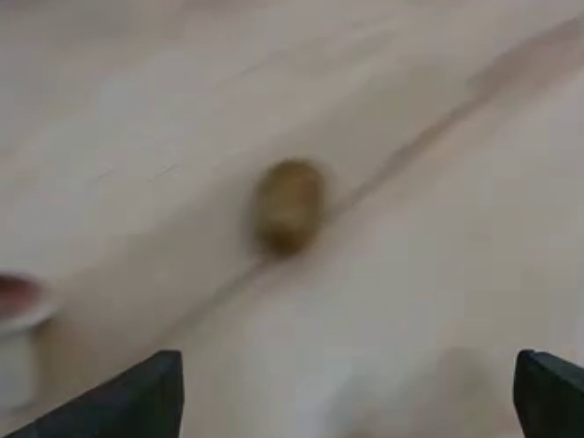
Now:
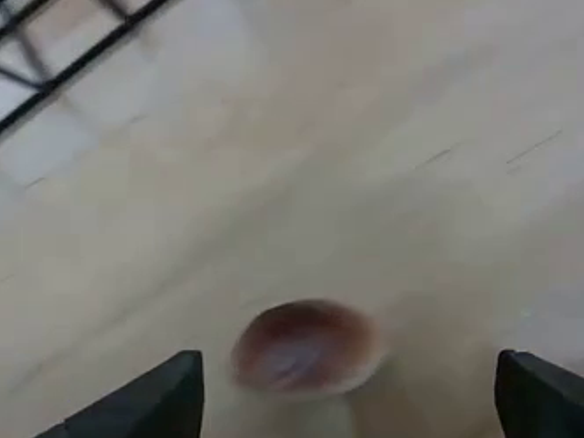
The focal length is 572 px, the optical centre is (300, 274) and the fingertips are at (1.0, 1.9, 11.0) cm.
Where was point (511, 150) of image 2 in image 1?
[148, 173]
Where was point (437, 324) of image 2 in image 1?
[98, 284]
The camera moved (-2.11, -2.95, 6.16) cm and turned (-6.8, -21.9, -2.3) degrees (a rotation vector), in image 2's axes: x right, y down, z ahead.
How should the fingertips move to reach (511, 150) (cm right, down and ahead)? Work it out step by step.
Match in image 1: (148, 173)
Lens distortion: small
With the camera's turn undone = (148, 173) rotated by (6.8, 21.9, 2.3) degrees = (375, 102)
Disparity in x = 375 - 511 = -136 px
Pixels from centre = 375 - 300 = 75 px
Depth = (focal length * move right - pixels from centre * move ahead) / disparity = (572 * (-2.11) - 75 * 6.16) / (-136) = (-1206.92 - 462) / (-136) = -1668.92 / (-136) = 12.3 cm
Right of the camera = (x - centre x) * depth / focal length = (511 - 300) * 12.3 / 572 = 4.5 cm
Down from the camera = (y - centre y) * depth / focal length = (150 - 274) * 12.3 / 572 = -2.7 cm
From the fingertips = (right, down, depth) - fingertips = (4.5, -2.7, 12.3) - (1.0, 1.9, 11.0) = (3.5, -4.6, 1.3) cm
Is that point where the fingertips would close? no
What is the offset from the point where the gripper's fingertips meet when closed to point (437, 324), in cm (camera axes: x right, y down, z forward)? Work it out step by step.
Match in image 1: (98, 284)
Lens distortion: small
With the camera's turn undone = (98, 284) rotated by (6.8, 21.9, 2.3) degrees = (325, 213)
Disparity in x = 325 - 437 = -112 px
Pixels from centre = 325 - 300 = 25 px
Depth = (focal length * move right - pixels from centre * move ahead) / disparity = (572 * (-2.11) - 25 * 6.16) / (-112) = (-1206.92 - 154) / (-112) = -1360.92 / (-112) = 12.2 cm
Right of the camera = (x - centre x) * depth / focal length = (437 - 300) * 12.2 / 572 = 2.9 cm
Down from the camera = (y - centre y) * depth / focal length = (324 - 274) * 12.2 / 572 = 1.1 cm
From the fingertips = (right, down, depth) - fingertips = (2.9, 1.1, 12.2) - (1.0, 1.9, 11.0) = (1.9, -0.8, 1.2) cm
Is that point where the fingertips would close? maybe
